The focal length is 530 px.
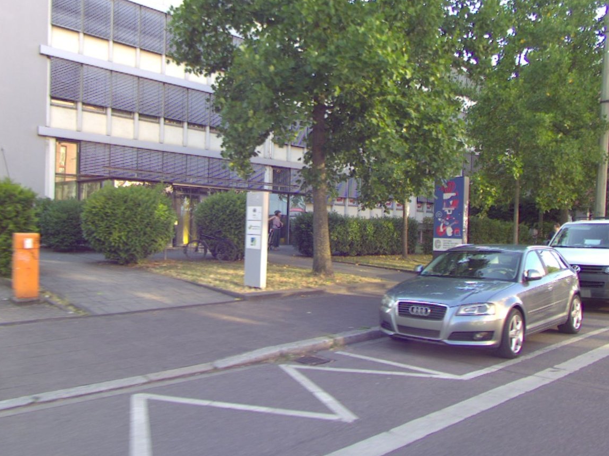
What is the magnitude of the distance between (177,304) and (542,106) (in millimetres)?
20860

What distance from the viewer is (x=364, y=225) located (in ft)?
71.8

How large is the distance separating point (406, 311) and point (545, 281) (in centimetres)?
222

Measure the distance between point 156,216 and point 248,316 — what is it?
598 centimetres

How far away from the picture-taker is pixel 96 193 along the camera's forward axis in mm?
13493

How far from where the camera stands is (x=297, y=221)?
20608mm

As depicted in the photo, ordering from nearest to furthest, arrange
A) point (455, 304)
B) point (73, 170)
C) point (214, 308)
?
1. point (455, 304)
2. point (214, 308)
3. point (73, 170)

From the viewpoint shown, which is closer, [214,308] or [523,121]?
[214,308]

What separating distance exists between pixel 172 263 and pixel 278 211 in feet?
46.1

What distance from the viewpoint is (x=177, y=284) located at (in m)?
11.0

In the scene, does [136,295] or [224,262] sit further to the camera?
[224,262]

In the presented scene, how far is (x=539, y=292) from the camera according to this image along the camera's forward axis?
7.81 meters

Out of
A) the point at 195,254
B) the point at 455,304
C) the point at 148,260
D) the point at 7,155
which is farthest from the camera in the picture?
the point at 7,155

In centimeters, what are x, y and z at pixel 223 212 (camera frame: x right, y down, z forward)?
(-257, -47, 1650)

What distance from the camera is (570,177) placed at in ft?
81.4

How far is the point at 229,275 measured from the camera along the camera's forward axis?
40.7 feet

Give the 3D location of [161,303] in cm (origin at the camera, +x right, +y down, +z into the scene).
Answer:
(-256, 130, 916)

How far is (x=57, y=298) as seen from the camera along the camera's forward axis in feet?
28.6

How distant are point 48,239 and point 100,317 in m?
10.7

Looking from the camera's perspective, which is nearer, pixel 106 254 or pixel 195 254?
pixel 106 254

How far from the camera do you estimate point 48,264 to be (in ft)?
41.8

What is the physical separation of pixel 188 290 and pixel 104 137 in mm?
15266

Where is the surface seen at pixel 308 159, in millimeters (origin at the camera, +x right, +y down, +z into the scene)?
(68, -1890, 15286)
